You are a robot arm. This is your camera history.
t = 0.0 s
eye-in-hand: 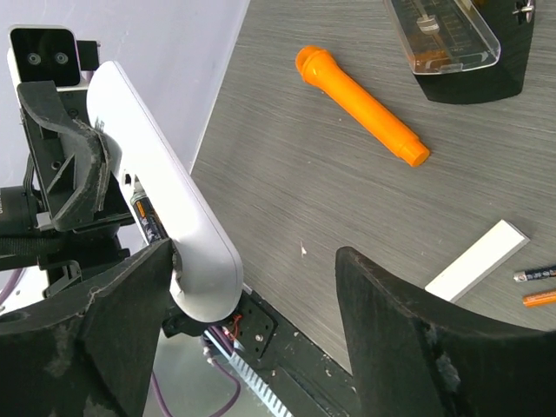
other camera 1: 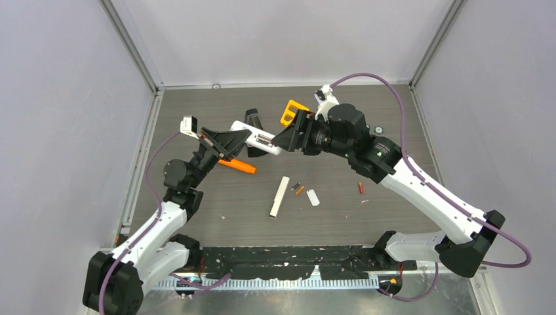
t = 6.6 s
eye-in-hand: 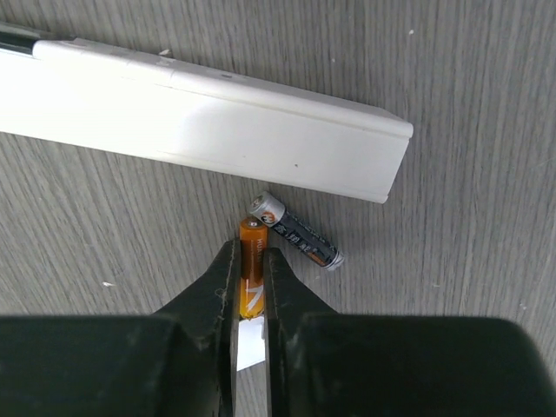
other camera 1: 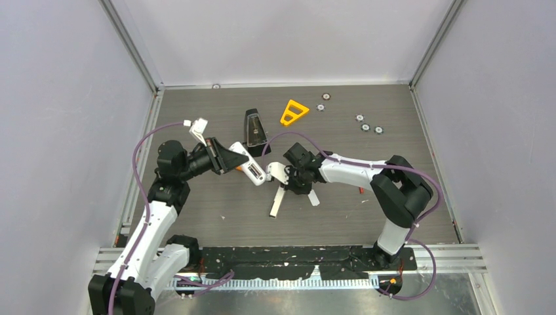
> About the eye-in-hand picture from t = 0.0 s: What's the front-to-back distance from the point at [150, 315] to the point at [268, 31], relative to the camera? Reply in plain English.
Roughly 51.6 cm farther from the camera.
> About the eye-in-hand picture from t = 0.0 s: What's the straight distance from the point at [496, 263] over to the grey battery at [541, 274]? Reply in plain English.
Looks like 3.6 cm.
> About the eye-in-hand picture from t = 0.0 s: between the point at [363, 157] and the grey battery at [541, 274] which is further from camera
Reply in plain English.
It would be the point at [363, 157].
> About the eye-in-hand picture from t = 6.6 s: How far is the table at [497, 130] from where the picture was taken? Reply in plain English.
Maybe 14.0 cm.
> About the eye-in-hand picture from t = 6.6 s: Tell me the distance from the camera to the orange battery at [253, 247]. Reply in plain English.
Around 13.8 cm.
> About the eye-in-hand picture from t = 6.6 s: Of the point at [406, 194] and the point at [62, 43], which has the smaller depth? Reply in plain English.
The closer one is the point at [62, 43].
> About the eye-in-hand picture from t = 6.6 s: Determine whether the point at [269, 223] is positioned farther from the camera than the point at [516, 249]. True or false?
false
